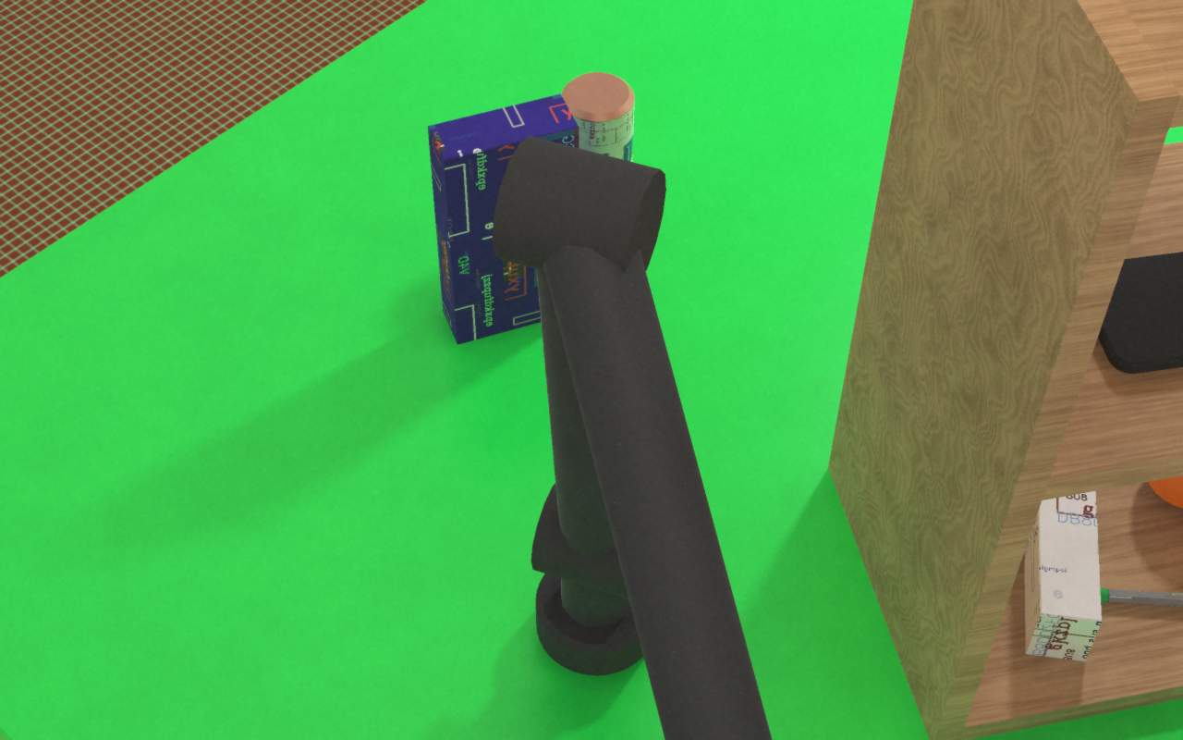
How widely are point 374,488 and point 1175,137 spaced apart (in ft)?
2.37

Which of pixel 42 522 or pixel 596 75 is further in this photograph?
pixel 596 75

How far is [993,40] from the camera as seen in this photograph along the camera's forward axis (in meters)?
0.83

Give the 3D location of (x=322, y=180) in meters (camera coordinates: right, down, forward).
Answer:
(-0.214, -0.150, 1.417)

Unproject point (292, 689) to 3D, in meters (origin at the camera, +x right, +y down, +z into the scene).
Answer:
(-0.188, 0.201, 1.121)

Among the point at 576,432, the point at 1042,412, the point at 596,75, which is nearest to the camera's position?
the point at 1042,412

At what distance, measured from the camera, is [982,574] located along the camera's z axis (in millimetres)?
960

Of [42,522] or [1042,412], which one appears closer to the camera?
[1042,412]

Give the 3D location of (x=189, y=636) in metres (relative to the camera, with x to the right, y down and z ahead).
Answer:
(-0.258, 0.171, 1.145)

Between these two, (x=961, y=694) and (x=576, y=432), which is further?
(x=961, y=694)

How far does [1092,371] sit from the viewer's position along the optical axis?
37.04 inches

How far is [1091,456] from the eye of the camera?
0.90 metres

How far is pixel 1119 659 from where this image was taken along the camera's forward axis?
112.0 cm

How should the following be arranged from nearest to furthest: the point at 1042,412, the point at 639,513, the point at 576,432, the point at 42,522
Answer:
1. the point at 639,513
2. the point at 1042,412
3. the point at 576,432
4. the point at 42,522

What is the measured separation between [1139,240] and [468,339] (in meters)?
0.50

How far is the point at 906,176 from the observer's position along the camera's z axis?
98.2cm

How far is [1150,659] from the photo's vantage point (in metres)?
1.12

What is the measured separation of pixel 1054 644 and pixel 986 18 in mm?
444

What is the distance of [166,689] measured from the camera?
1120 millimetres

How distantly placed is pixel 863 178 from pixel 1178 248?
17.56 inches

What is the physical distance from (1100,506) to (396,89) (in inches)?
26.26

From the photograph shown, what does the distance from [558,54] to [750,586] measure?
0.55 m

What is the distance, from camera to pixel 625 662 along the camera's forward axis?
1121 millimetres
